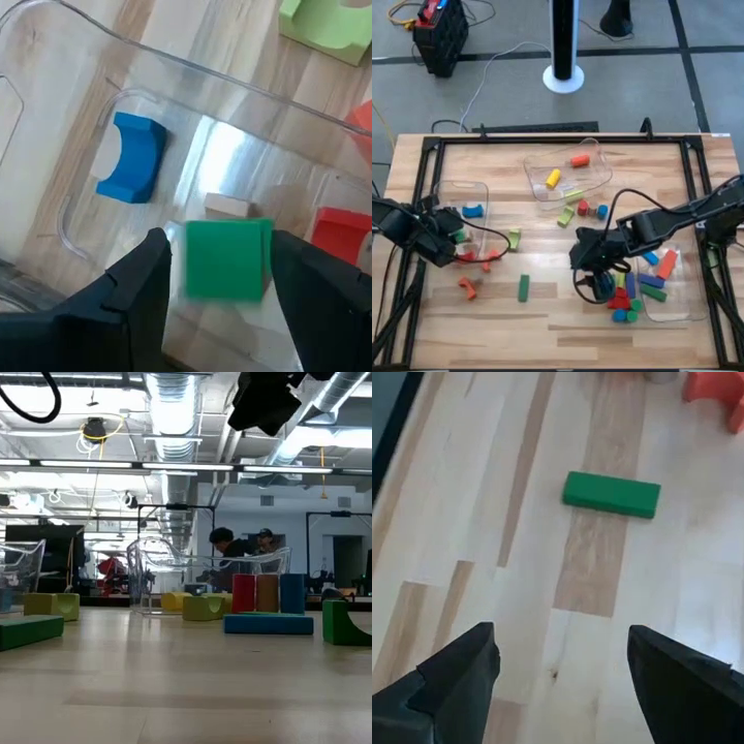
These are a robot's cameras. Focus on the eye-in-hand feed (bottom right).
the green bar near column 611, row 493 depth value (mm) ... 286
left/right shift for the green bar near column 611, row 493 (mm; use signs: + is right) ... +53
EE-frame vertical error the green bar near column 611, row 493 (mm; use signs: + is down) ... -16
